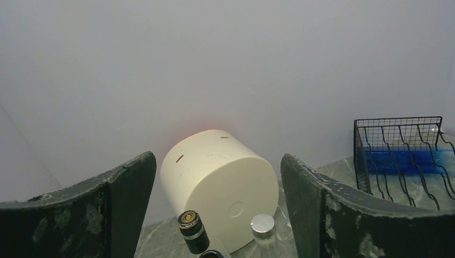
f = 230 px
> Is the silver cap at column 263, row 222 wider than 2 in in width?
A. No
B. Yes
A.
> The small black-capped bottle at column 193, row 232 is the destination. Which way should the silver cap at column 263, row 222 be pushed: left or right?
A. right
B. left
B.
